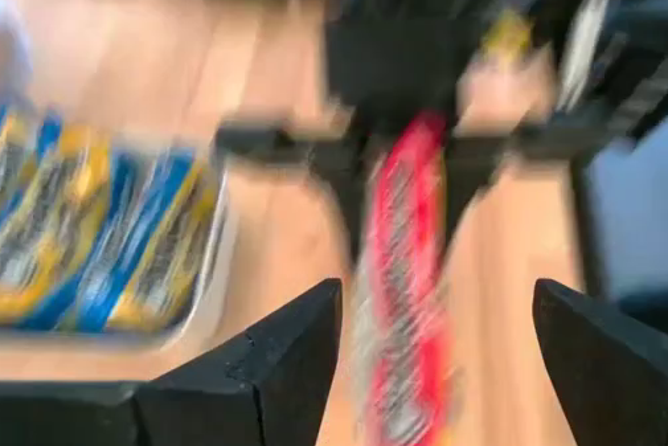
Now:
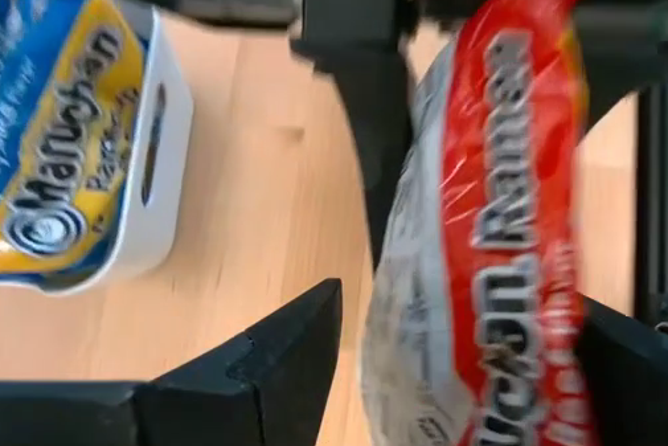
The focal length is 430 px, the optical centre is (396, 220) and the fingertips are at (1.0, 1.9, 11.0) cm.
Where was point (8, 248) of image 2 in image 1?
[132, 307]
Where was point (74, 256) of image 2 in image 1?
[165, 319]
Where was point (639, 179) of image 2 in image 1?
[583, 264]
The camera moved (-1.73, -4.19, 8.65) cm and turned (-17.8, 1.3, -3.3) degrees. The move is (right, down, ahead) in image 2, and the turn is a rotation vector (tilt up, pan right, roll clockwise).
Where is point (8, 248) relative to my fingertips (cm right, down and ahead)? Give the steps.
Match in image 1: (132, 307)
Lens distortion: small
Without the rotation = (132, 307) rotated by (17.8, -1.3, 3.3) degrees = (120, 157)
Disparity in x = 120 - 8 = 112 px
Pixels from centre = 120 - 396 = -276 px
Depth = (focal length × move right - pixels from centre × move ahead) / disparity = (430 × (-1.73) - (-276) × 8.65) / 112 = (-743.9 - (-2387.4)) / 112 = 1643.5 / 112 = 14.7 cm
Right of the camera ≈ -13.5 cm
Down from the camera ≈ 1.0 cm
Offset = (right, down, depth) - fingertips = (-13.5, 1.0, 14.7) - (1.0, 1.9, 11.0) = (-14.5, -0.9, 3.7) cm
Is that point where the fingertips would close? no
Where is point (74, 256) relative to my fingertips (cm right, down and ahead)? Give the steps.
Match in image 1: (165, 319)
Lens distortion: small
Without the rotation = (165, 319) rotated by (17.8, -1.3, 3.3) degrees = (155, 170)
Disparity in y = 170 - 256 = -86 px
Pixels from centre = 170 - 220 = -50 px
Depth = (focal length × move down - pixels from centre × move ahead) / disparity = (430 × (-4.19) - (-50) × 8.65) / (-86) = (-1801.7 - (-432.5)) / (-86) = -1369.2 / (-86) = 15.9 cm
Right of the camera ≈ -12.1 cm
Down from the camera ≈ 1.4 cm
Offset = (right, down, depth) - fingertips = (-12.1, 1.4, 15.9) - (1.0, 1.9, 11.0) = (-13.1, -0.5, 4.9) cm
Is that point where the fingertips would close? no
